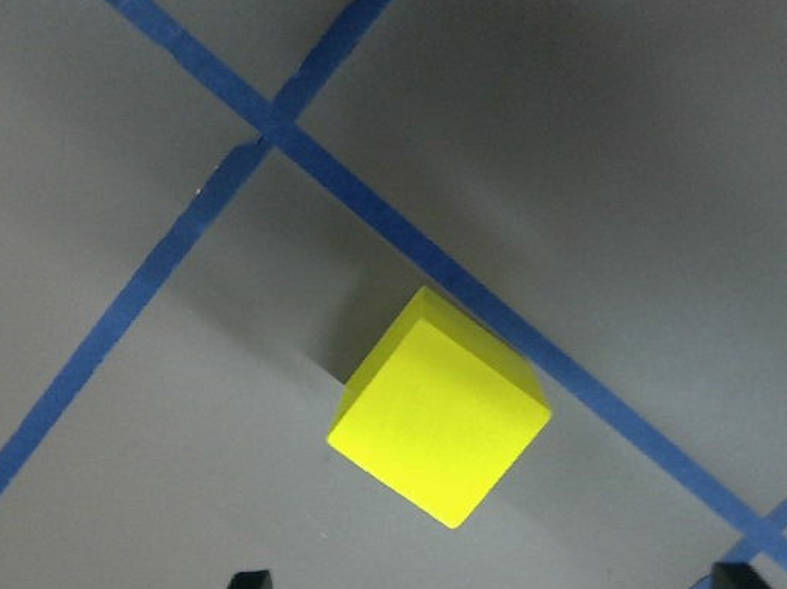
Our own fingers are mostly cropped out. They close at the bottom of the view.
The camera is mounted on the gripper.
Please give the horizontal and the vertical move that line up the jaws with the yellow block near x=442, y=407. (Unit: centimetres) 0.9 centimetres left, then 3.1 centimetres up
How far ahead of your fingertips is the yellow block near x=442, y=407, counting only the way the gripper faces (centimetres)? 3.8 centimetres
